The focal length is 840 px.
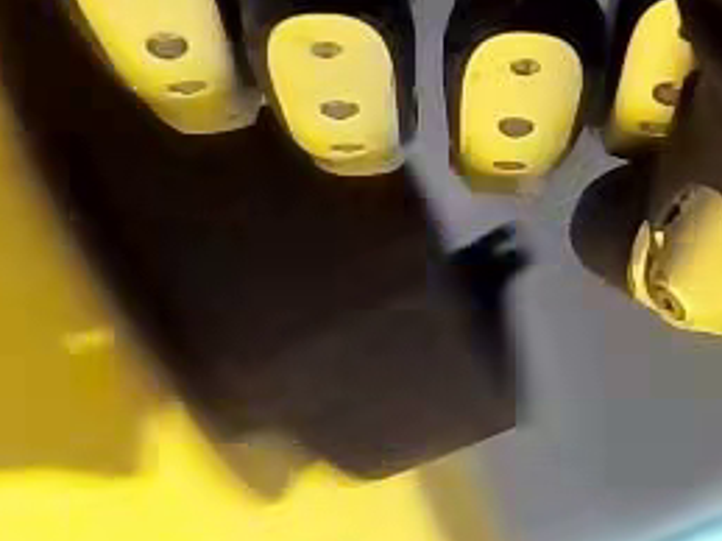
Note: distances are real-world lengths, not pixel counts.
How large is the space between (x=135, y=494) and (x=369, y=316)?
0.043 meters

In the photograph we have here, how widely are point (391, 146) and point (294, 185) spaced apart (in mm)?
25

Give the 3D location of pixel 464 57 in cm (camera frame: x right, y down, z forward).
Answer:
(1.3, -2.7, 10.3)

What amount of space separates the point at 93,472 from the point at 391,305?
0.048m

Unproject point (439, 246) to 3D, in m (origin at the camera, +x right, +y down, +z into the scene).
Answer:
(0.013, -0.004, 0.139)

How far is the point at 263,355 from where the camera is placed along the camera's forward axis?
0.471 ft

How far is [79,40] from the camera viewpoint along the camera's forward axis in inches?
5.70

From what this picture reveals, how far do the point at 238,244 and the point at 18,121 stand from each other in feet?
0.136

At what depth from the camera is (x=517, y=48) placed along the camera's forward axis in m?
0.101

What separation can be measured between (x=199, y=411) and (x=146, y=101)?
0.181 ft

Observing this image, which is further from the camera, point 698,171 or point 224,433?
point 224,433

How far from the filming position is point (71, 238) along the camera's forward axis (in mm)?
150

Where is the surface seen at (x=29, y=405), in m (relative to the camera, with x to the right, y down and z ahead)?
(-0.044, 0.018, 0.129)

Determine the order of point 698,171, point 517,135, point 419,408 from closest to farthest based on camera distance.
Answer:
point 698,171, point 517,135, point 419,408

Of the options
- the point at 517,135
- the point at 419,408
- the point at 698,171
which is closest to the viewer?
the point at 698,171

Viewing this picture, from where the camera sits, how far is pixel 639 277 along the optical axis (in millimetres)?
115

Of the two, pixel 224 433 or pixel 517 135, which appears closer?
pixel 517 135

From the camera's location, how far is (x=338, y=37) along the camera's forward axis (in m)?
0.101

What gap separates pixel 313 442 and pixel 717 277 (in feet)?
0.274

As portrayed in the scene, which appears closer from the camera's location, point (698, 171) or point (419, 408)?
point (698, 171)

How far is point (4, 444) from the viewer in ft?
0.403

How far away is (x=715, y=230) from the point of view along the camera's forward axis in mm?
92

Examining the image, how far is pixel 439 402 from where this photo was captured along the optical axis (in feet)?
0.484
